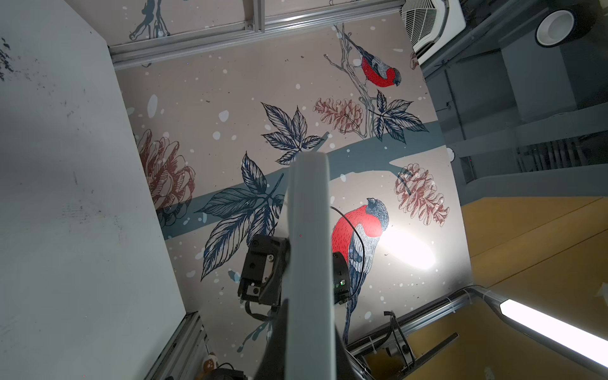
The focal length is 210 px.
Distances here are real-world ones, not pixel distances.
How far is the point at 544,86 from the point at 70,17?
2.466 m

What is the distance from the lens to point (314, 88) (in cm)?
70.7

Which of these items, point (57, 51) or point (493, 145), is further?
point (493, 145)

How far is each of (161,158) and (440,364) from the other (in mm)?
1190

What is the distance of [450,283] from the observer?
0.781 meters

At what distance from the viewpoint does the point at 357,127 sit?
2.358 feet

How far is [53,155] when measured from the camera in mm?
320

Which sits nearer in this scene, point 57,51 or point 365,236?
point 57,51

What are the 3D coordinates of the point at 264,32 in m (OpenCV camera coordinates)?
(-0.122, -0.454, 0.677)

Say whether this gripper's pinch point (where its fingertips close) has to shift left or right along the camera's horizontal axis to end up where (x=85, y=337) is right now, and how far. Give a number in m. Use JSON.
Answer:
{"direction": "left", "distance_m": 0.295}

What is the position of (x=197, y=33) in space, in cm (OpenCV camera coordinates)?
(-31.6, -42.6, 63.9)

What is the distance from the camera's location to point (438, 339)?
0.800 meters

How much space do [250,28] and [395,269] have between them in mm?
877

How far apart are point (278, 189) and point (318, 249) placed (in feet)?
2.019

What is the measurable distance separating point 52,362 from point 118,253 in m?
0.171

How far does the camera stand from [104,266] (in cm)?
35.2

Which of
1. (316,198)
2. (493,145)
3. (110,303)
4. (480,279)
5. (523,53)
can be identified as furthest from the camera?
(493,145)

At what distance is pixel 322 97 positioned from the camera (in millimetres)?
709

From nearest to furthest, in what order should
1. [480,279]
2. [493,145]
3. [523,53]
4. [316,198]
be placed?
[316,198] < [480,279] < [523,53] < [493,145]

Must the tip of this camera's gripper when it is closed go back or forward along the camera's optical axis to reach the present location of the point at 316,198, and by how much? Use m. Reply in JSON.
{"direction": "back", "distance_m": 0.029}

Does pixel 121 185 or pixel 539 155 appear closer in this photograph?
pixel 121 185

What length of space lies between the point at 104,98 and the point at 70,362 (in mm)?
474

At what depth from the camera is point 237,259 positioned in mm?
650

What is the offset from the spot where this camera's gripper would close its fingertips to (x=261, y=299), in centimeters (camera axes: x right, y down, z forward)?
(-4.1, 5.6, 11.9)

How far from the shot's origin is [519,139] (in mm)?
1668

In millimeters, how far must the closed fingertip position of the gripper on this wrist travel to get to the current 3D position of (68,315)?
370

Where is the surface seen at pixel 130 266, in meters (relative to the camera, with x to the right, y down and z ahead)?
(-0.333, 0.146, 0.412)
